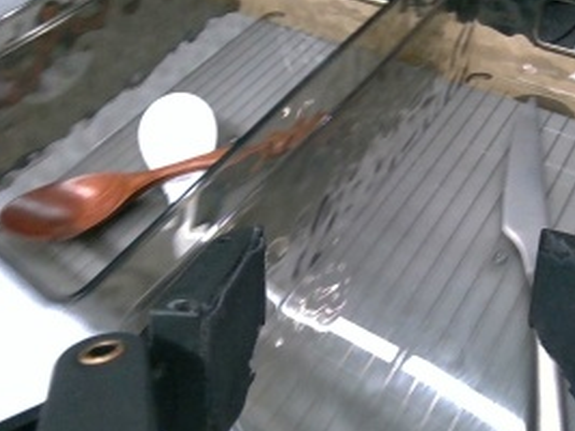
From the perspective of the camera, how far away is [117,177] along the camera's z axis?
26.7cm

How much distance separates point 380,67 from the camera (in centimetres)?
20.1

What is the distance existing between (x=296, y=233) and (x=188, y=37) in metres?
0.20

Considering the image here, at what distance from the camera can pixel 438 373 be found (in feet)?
0.61

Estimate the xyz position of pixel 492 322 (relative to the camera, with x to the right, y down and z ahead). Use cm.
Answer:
(9.0, 4.7, 19.5)

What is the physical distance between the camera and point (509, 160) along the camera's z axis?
0.794 feet

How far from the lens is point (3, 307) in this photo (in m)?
0.25

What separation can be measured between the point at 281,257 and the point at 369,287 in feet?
0.15

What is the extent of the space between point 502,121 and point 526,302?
118 mm

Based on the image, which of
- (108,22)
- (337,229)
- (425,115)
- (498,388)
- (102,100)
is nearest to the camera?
(498,388)

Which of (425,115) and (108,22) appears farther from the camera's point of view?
(108,22)

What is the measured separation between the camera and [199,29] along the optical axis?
33.5 centimetres

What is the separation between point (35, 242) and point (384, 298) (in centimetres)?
19.1

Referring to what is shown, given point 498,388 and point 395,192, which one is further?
point 395,192

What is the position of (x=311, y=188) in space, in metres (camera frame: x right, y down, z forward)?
(0.011, -0.011, 0.196)

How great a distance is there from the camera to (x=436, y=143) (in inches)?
10.36

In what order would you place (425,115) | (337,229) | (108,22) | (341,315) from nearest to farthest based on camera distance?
(341,315) → (337,229) → (425,115) → (108,22)

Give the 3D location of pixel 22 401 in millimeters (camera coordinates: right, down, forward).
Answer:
(-115, 82, 220)

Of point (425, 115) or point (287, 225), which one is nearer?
point (287, 225)

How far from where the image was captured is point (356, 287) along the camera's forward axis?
218mm

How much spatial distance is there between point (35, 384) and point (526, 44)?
31.1 centimetres

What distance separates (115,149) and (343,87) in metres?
0.16

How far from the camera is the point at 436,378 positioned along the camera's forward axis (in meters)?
0.19
